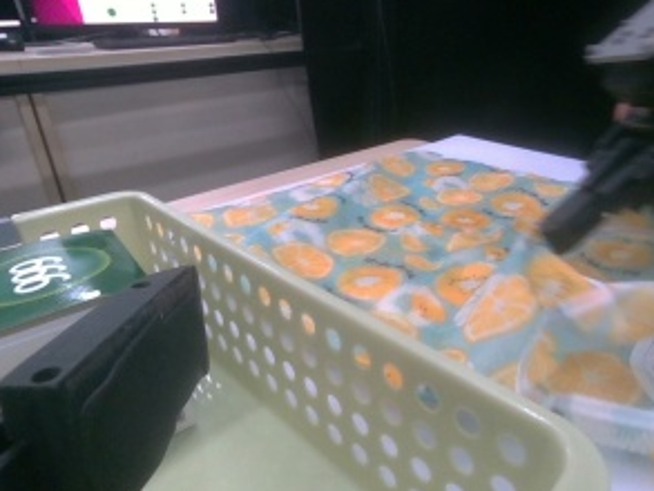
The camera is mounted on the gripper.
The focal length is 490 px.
[INFO] the bag at <445, 242> distance to camera (cm): 39.7
[INFO] lens-to-spot at <411, 467> distance (cm): 16.6
[INFO] sensor-to-spot at <329, 480> distance (cm): 20.4
[INFO] straight-line distance the bag at <445, 242> to the spot at <251, 451> (cm): 24.0
[INFO] more distant: the spot at <251, 451> or the spot at <400, 121>: spot at <400, 121>
[INFO] depth reading for the spot at <202, 18> (cm): 186.0
[INFO] distance from camera to the spot at <380, 168> (cm): 56.0
